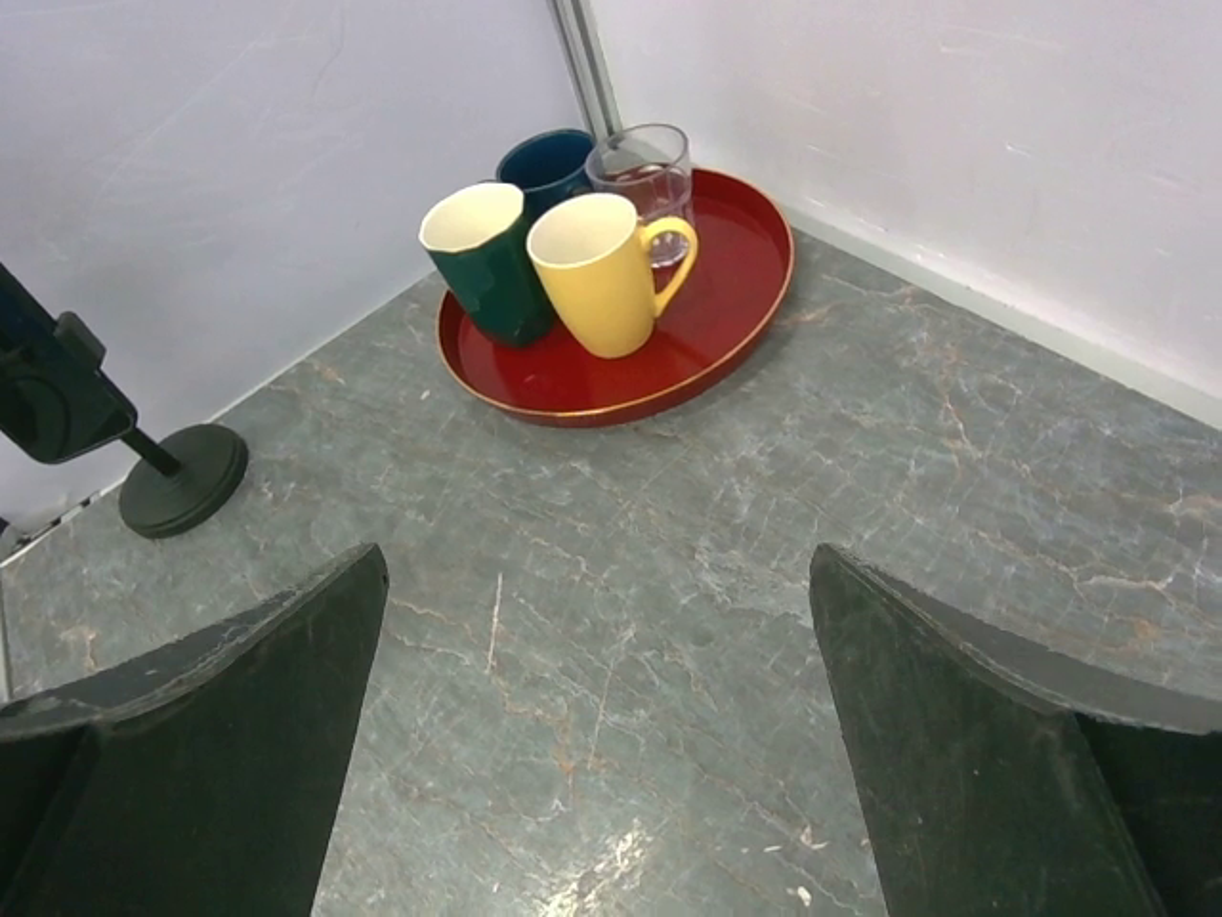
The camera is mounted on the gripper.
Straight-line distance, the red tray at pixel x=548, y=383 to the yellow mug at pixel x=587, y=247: 11.3 cm.
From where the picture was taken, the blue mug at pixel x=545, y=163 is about 65.4 cm away.
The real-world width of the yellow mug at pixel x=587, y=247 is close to 11.2 cm.
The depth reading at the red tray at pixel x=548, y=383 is 58.7 cm.
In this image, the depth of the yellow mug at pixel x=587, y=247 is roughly 52.5 cm.
